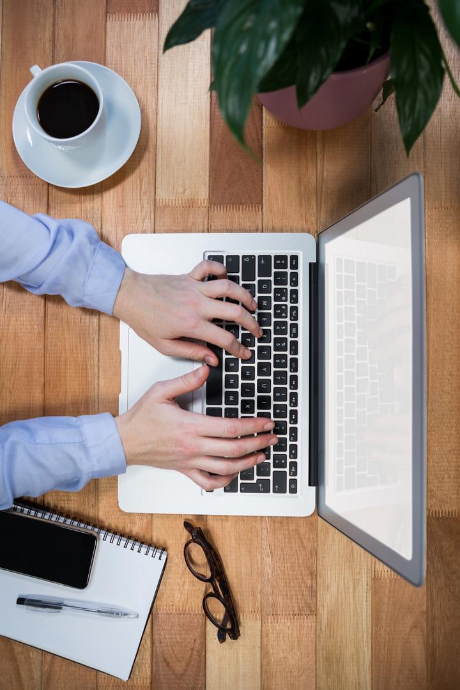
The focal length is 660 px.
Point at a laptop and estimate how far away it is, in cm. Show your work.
Position in the image: (312, 374)
Edge pixels: (303, 234), (320, 515)
Size in the image = √((320 - 303)² + (515 - 234)²) = 282 px
True size ≈ 31.0 cm
Depth = focal length · true size / size in the image = 660 · 31.0 / 282 = 72.6 cm
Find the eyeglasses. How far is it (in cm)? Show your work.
Position in the image: (216, 580)
Edge pixels: (189, 522), (232, 638)
Size in the image = √((232 - 189)² + (638 - 522)²) = 124 px
True size ≈ 14.8 cm
Depth = focal length · true size / size in the image = 660 · 14.8 / 124 = 78.8 cm
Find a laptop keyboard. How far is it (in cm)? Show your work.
Position in the image: (263, 368)
Edge pixels: (261, 253), (266, 494)
Size in the image = √((266 - 261)² + (494 - 253)²) = 241 px
True size ≈ 27.7 cm
Depth = focal length · true size / size in the image = 660 · 27.7 / 241 = 75.9 cm
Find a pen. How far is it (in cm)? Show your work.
Position in the image: (72, 606)
Edge pixels: (16, 600), (137, 613)
Size in the image = √((137 - 16)² + (613 - 600)²) = 122 px
True size ≈ 14.5 cm
Depth = focal length · true size / size in the image = 660 · 14.5 / 122 = 78.4 cm
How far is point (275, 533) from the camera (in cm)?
80.1
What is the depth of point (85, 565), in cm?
79.1
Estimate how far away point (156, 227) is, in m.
0.81
